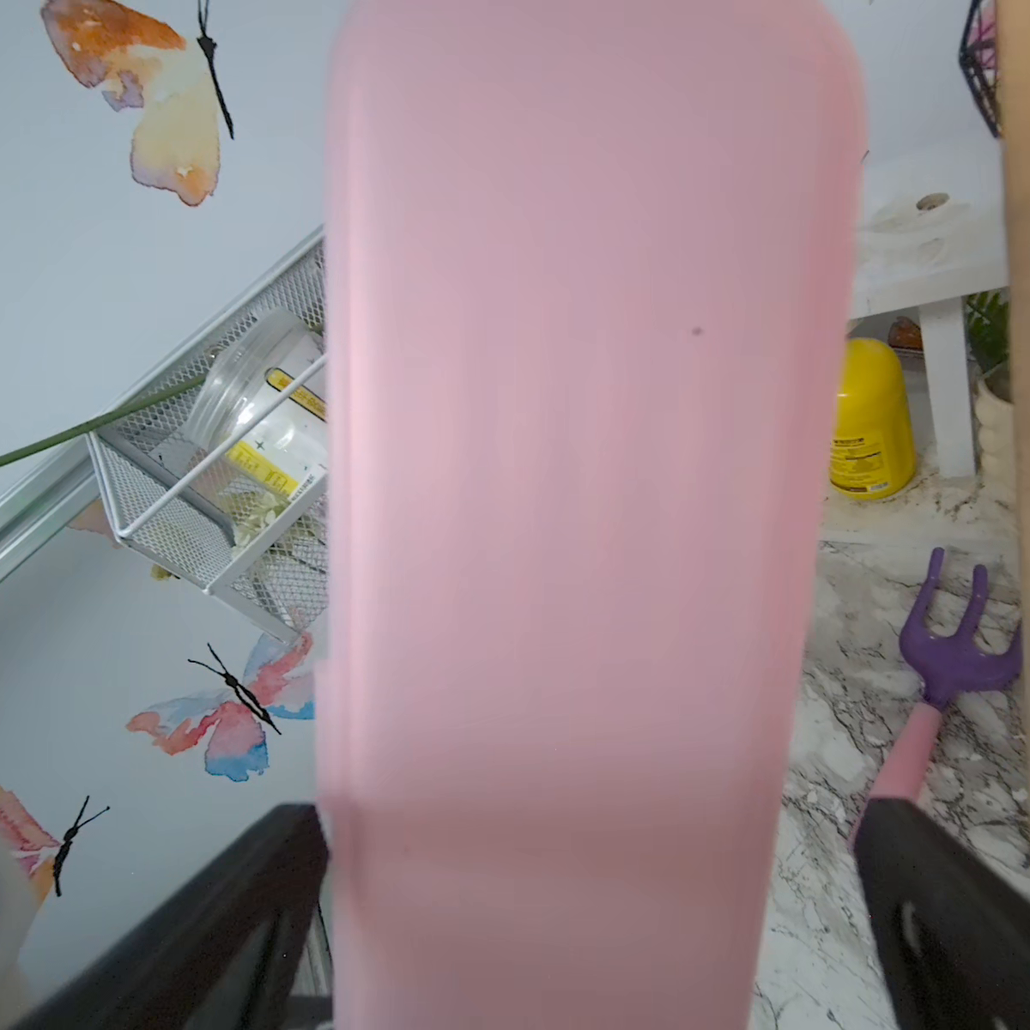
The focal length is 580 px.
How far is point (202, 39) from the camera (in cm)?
36.5
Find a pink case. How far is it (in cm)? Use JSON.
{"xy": [595, 166], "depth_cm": 6.8}
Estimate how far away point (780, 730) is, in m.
0.085
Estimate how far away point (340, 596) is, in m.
0.081
